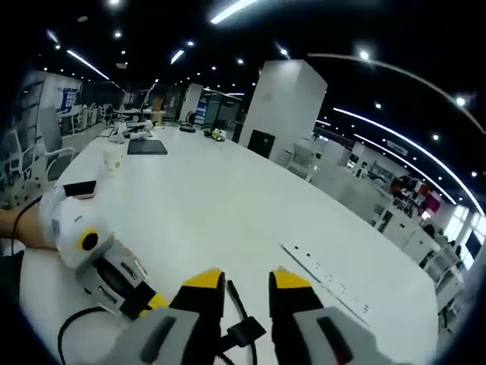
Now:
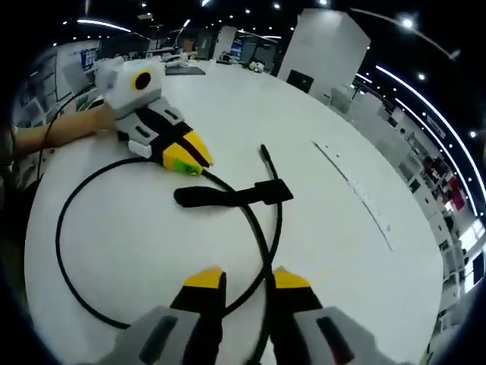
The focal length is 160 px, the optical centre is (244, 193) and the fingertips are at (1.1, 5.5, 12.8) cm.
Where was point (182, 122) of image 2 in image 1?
[143, 282]
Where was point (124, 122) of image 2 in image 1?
[85, 279]
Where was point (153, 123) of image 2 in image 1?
[115, 282]
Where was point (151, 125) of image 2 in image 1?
[114, 286]
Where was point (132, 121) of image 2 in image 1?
[92, 278]
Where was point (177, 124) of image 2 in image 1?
[138, 286]
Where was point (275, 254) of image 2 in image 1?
out of view
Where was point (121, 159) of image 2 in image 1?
[91, 306]
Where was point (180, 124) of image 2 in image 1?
[141, 286]
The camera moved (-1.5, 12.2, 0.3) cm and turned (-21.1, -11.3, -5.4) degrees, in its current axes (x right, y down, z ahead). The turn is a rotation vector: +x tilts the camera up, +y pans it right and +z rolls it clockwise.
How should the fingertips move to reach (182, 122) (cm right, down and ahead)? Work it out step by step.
Match in image 1: (143, 282)
Lens distortion: too large to triangulate
Depth ≈ 18.1 cm
Right of the camera ≈ -8.0 cm
Down from the camera ≈ -9.2 cm
Offset = (right, down, depth) − fingertips = (-8.0, -9.2, 18.1) − (1.1, 5.5, 12.8) = (-9.1, -14.7, 5.3) cm
Between the fingers? no
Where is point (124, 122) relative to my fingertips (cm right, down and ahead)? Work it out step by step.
Match in image 1: (85, 279)
Lens distortion: too large to triangulate
Depth ≈ 14.2 cm
Right of the camera ≈ -14.8 cm
Down from the camera ≈ -8.7 cm
Offset = (right, down, depth) − fingertips = (-14.8, -8.7, 14.2) − (1.1, 5.5, 12.8) = (-15.9, -14.2, 1.4) cm
Between the fingers? no
